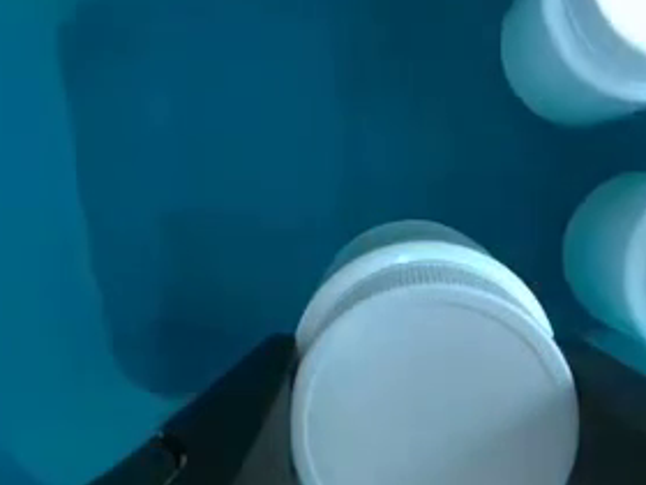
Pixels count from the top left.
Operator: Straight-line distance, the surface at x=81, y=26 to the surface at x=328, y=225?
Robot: 8.1 cm
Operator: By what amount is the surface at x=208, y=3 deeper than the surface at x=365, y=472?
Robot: 10.2 cm
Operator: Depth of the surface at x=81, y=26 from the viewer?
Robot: 19.6 cm
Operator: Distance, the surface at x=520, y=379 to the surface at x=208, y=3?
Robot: 14.1 cm
